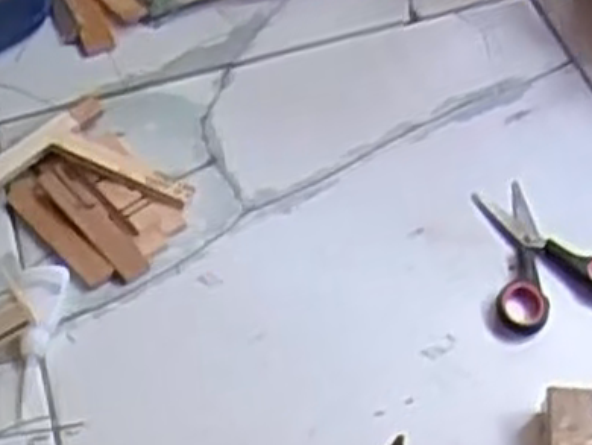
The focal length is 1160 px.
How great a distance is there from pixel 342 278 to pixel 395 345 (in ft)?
0.19

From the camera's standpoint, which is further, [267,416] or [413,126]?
[413,126]

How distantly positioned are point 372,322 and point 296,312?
46mm

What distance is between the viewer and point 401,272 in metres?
0.72

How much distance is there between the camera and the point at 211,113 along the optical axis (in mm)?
799

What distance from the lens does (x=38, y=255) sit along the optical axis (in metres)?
0.72

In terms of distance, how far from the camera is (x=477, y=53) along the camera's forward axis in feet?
2.73

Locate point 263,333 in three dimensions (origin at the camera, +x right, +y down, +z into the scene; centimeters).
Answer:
(-2.0, 6.6, 69.0)

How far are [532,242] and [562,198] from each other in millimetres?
40

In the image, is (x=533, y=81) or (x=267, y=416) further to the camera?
(x=533, y=81)

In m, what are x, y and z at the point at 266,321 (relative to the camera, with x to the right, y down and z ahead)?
(-0.018, 0.059, 0.696)

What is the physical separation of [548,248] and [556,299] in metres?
0.04

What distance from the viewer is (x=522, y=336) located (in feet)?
2.22

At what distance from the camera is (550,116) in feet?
2.59

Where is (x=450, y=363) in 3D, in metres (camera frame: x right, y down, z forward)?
(0.088, 0.081, 0.671)

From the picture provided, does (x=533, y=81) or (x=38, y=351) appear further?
(x=533, y=81)

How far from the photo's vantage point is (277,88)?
818 millimetres

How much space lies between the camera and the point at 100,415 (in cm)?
65.4

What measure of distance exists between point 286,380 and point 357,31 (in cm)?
29.5

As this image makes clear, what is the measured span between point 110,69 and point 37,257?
0.18 meters

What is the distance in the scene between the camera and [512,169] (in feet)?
2.50
